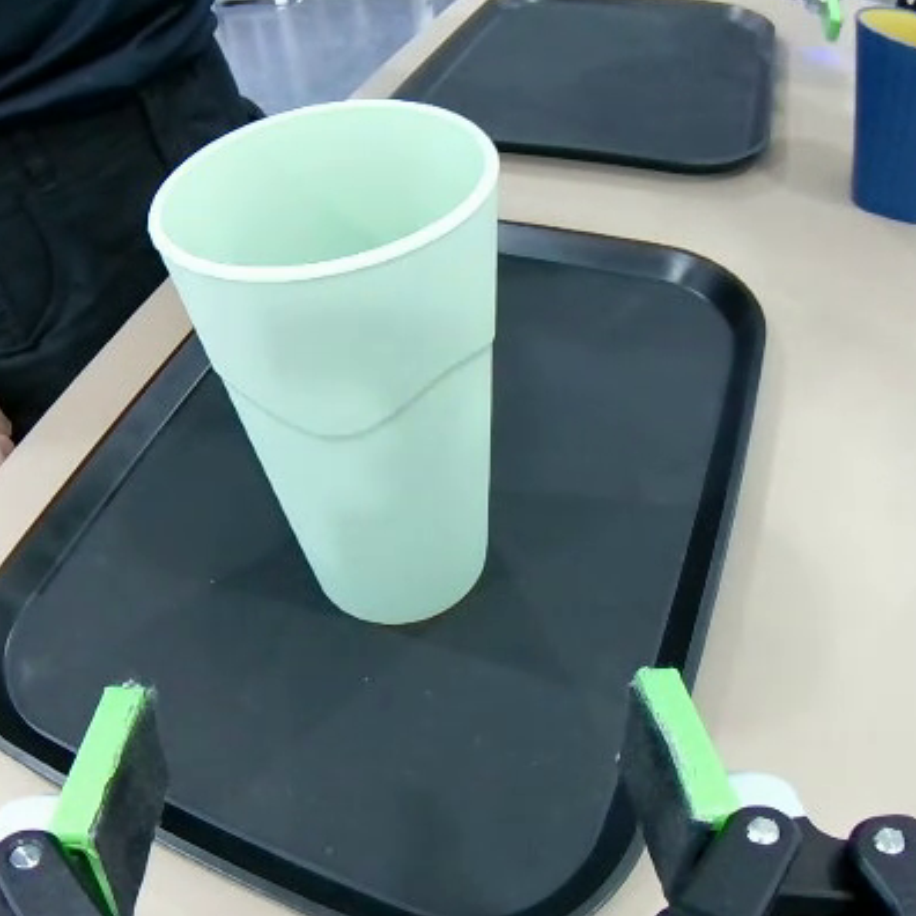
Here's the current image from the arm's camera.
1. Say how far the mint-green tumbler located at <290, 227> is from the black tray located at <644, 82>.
Looks like 0.447 metres.
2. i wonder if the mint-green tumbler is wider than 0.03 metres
Yes.
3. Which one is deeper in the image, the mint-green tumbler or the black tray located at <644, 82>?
The black tray is the more distant one.
